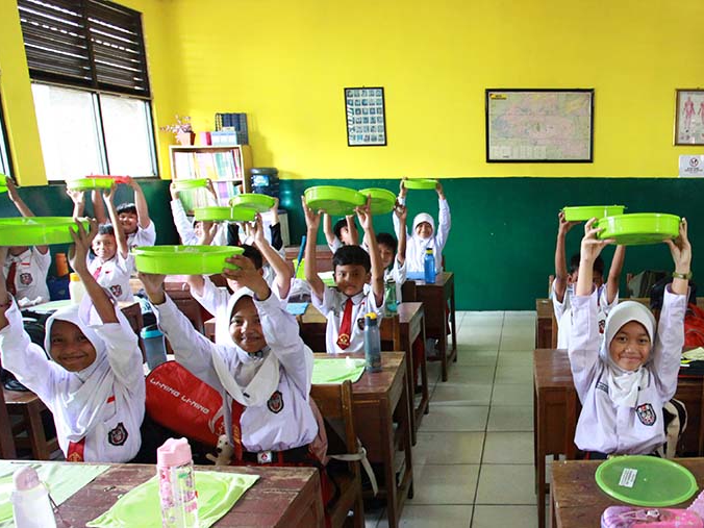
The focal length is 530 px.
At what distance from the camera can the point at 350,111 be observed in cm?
547

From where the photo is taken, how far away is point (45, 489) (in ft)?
3.62

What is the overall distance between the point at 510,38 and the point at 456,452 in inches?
156

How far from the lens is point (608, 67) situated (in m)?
4.84

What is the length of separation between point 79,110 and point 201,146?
44.0 inches

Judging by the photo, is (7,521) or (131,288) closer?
(7,521)

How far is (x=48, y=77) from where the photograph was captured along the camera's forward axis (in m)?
4.40

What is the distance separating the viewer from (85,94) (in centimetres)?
488

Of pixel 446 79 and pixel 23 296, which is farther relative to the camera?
pixel 446 79

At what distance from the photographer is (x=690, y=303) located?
9.00 feet

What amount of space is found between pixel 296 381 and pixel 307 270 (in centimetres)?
83

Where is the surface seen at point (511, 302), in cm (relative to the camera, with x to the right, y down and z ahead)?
(168, 40, 546)

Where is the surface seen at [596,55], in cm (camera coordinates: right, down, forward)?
(230, -196, 484)

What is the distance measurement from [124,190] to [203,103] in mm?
1303

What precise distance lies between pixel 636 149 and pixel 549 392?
392 centimetres

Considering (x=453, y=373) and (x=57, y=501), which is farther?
(x=453, y=373)

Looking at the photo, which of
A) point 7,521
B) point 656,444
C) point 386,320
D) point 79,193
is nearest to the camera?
point 7,521

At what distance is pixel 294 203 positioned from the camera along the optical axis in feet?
19.0

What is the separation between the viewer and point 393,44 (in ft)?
17.2

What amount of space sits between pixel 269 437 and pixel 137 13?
5.04 meters

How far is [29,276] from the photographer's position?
3.85 m

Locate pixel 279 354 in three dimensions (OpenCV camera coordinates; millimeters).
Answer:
(-235, 299, 1786)

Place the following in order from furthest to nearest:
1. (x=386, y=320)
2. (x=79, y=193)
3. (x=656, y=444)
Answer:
1. (x=79, y=193)
2. (x=386, y=320)
3. (x=656, y=444)
